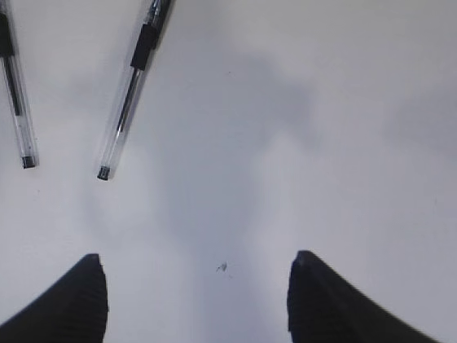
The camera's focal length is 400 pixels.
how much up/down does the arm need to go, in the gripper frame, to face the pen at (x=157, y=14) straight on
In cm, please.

6.3 up

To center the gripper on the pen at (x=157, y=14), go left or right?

left

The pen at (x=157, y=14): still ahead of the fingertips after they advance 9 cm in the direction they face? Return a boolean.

true

